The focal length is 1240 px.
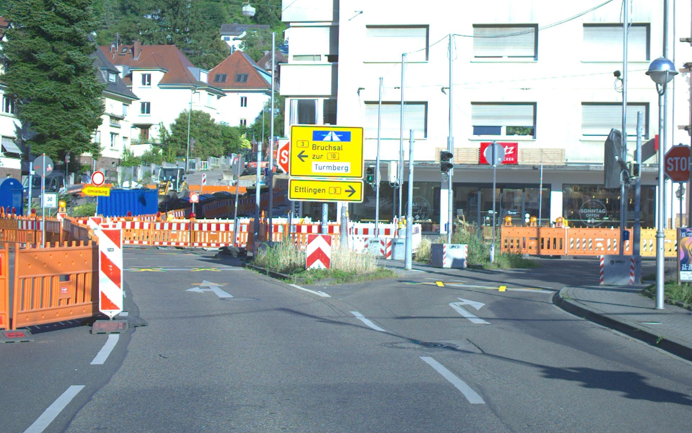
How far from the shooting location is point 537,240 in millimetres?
41320

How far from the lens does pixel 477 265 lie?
1259 inches

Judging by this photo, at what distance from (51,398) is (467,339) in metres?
6.32

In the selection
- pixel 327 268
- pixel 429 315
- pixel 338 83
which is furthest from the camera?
pixel 338 83

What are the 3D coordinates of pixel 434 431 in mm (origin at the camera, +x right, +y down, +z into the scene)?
(621, 1507, 8739)

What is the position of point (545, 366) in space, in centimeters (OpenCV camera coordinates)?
(199, 149, 1240)

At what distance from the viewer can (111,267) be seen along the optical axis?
15.5m

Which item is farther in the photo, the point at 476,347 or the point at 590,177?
the point at 590,177

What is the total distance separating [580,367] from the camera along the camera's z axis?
12.4 metres

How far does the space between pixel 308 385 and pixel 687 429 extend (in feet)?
10.9

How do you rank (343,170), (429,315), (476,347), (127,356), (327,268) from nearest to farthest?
(127,356) < (476,347) < (429,315) < (327,268) < (343,170)

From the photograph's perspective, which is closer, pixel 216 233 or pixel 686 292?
pixel 686 292

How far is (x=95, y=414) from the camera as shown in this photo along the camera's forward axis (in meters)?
9.17

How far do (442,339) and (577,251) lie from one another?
88.1 feet

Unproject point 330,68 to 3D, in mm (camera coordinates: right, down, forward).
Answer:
(-623, -5896, 49756)

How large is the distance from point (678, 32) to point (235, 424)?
40.6 metres

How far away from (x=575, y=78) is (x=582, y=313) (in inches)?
1138

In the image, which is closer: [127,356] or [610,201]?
[127,356]

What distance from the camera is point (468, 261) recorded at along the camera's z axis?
31.8 metres

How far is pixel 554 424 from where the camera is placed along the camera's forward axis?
29.7 ft

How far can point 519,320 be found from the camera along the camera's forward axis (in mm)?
18059

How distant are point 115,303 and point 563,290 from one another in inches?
470

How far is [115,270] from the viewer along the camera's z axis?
51.1 ft
